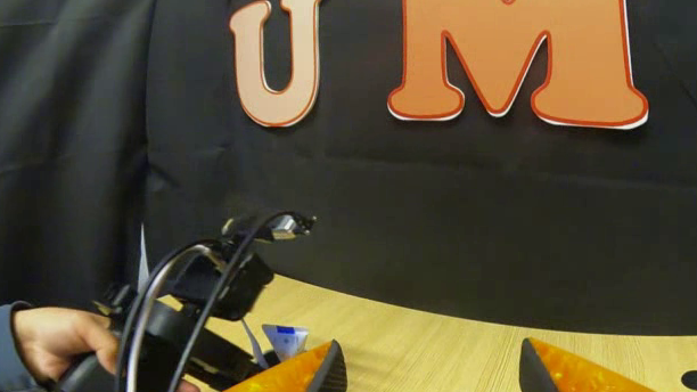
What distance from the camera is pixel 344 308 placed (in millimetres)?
688

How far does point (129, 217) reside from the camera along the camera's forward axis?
3.004ft

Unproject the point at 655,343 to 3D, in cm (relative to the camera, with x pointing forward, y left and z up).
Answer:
(37.9, -46.9, -28.0)

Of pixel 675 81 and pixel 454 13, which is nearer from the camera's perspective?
pixel 675 81

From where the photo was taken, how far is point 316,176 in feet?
2.28

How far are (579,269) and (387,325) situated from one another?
13.64 inches

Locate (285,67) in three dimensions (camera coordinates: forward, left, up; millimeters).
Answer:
(678, 135, 284)

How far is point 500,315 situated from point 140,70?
1112 millimetres

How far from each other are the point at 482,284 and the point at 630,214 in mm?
271

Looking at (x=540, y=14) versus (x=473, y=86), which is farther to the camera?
(x=473, y=86)

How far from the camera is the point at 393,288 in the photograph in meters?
0.67

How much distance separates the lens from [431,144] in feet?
1.75

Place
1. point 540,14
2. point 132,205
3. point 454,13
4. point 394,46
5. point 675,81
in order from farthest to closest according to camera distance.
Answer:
point 132,205 → point 394,46 → point 454,13 → point 540,14 → point 675,81

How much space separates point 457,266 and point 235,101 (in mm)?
626

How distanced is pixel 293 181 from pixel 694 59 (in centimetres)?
72.9

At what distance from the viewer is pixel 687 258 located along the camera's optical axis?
33.8 cm

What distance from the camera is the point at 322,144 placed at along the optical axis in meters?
0.66

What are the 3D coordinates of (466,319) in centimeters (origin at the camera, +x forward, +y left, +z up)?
(59.6, -20.3, -25.5)

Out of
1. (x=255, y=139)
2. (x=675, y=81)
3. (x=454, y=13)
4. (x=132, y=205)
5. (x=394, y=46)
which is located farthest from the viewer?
(x=132, y=205)

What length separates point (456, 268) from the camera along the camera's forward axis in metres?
0.57

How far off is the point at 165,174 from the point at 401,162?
691mm

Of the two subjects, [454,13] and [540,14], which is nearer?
[540,14]

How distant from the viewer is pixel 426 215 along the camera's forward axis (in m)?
0.58
